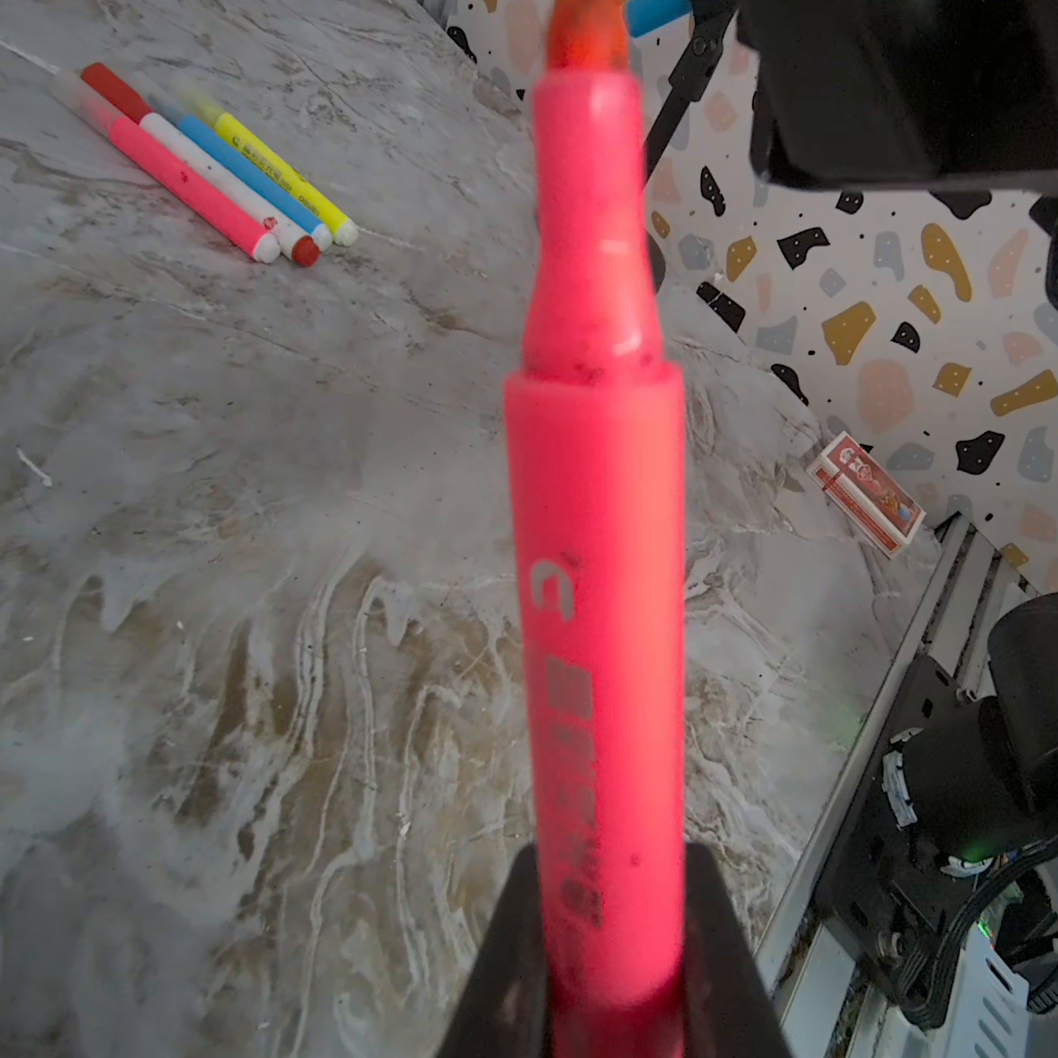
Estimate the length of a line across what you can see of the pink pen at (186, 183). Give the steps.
Physical span ~ 14.1 cm
Edges: (54, 77), (277, 257)
Span in the image = sqrt((277 - 54)**2 + (257 - 77)**2) = 287 px
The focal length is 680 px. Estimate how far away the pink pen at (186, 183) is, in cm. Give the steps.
Distance = focal length * physical span / span in the image = 680 * 14.1 / 287 = 33.4 cm
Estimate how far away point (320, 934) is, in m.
0.208
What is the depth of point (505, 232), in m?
0.500
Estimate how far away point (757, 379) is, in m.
0.569
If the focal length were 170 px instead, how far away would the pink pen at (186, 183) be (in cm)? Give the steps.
Distance = focal length * physical span / span in the image = 170 * 14.1 / 287 = 8.4 cm
